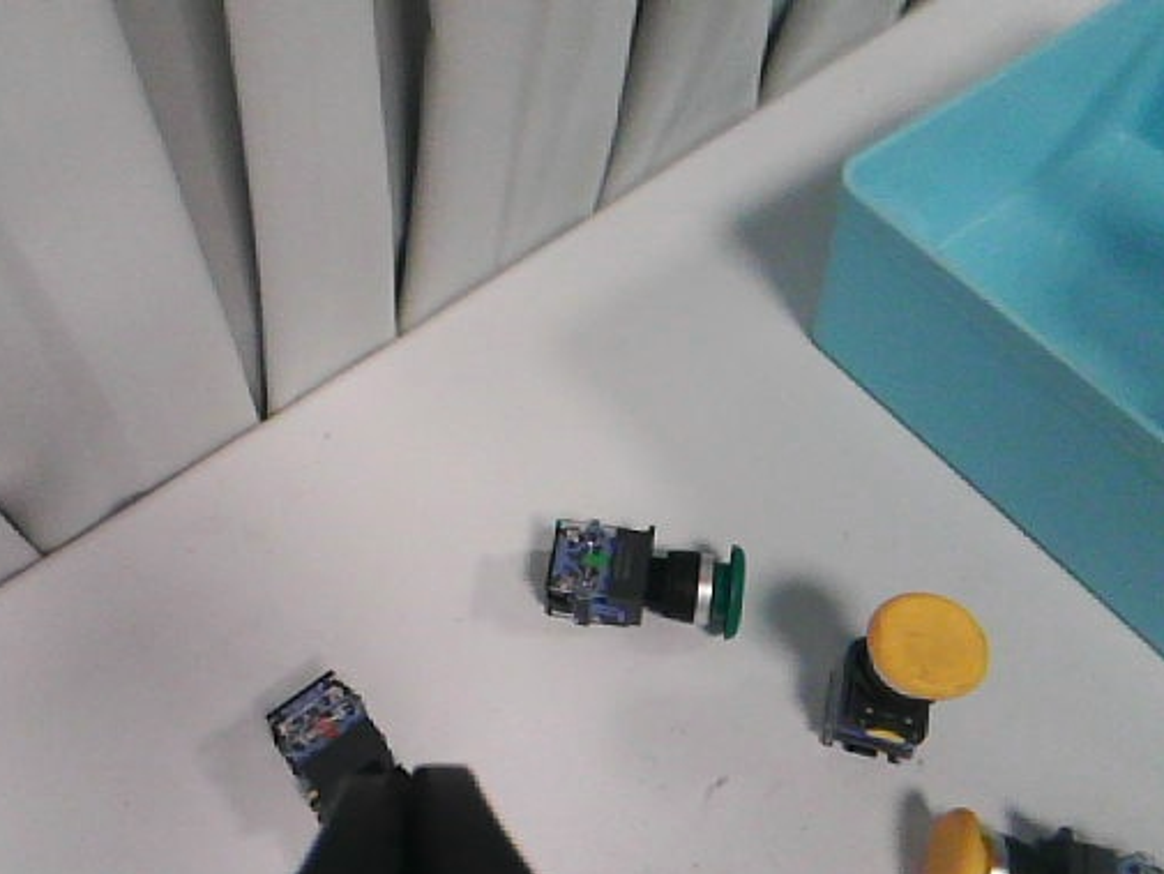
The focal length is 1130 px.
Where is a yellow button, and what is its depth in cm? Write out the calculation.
Position in the image: (925, 639)
Edges: (867, 646), (987, 646)
Apparent span = 987 - 867 = 120 px
Real span ≈ 3.9 cm
Depth = focal length * real span / apparent span = 1130 * 3.9 / 120 = 36.7 cm
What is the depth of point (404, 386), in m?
0.538
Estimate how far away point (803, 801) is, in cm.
43.8
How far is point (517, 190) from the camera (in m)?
0.506
